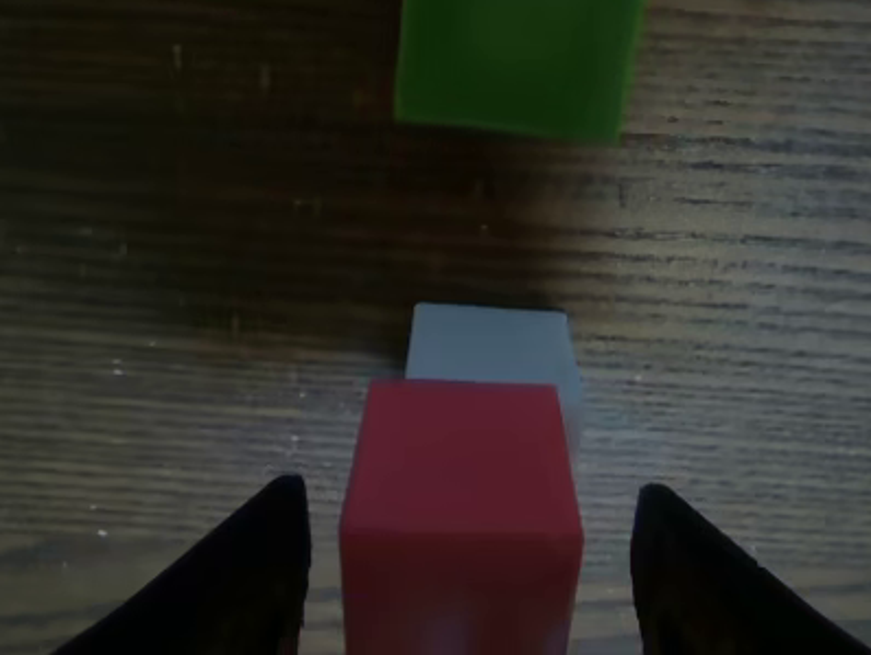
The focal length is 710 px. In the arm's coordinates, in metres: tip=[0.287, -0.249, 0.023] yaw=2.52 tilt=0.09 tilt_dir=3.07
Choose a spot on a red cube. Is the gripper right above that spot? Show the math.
Red cube: at (460, 491)
Where the gripper would land: (463, 525)
Gap right in the picture ≈ 0.000 m
Gap up in the picture ≈ 0.017 m
Picture right, in the arm's axes = (cos(yaw), sin(yaw)) = (cos(2.52), sin(2.52)) = (-0.813, 0.582)
Picture up, in the arm's axes = (-sin(yaw), cos(yaw)) = (-0.582, -0.813)
Move = gap right × picture right + gap up × picture up = 0.000 × (-0.813, 0.582) + 0.017 × (-0.582, -0.813) = (-0.010, -0.014) m
Target = tip + move = (0.287, -0.249) + (-0.010, -0.014) = (0.277, -0.263) m
Distance to move = √((-0.010)² + (-0.014)²) = 0.017 m
Lined up (within 0.02 m)? 0.017 < 0.02, so yes
